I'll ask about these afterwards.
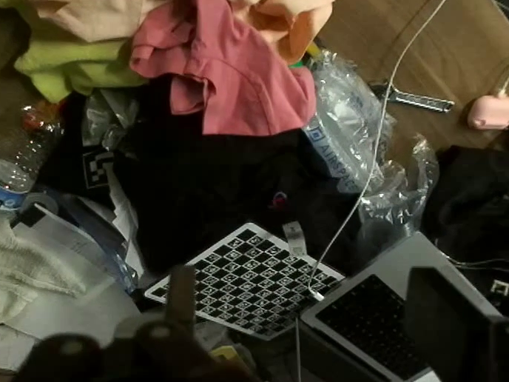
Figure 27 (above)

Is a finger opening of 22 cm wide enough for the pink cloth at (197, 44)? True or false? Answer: True
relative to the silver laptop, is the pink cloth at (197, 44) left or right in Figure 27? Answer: Left
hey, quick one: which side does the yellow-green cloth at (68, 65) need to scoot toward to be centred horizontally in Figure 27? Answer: Right
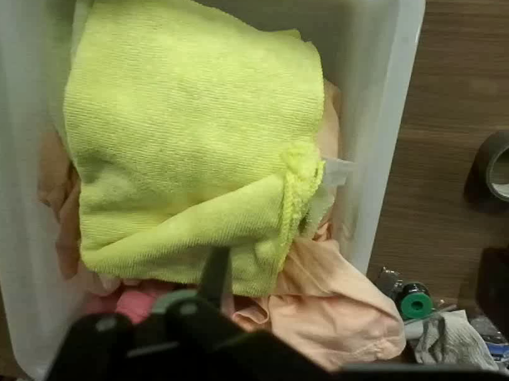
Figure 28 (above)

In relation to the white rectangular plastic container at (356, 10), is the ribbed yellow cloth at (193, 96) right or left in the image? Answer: Left
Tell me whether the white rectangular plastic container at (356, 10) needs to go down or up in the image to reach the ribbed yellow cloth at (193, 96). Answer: Down
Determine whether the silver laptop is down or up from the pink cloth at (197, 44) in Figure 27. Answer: Down
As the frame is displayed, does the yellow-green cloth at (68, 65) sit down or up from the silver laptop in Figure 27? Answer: Up
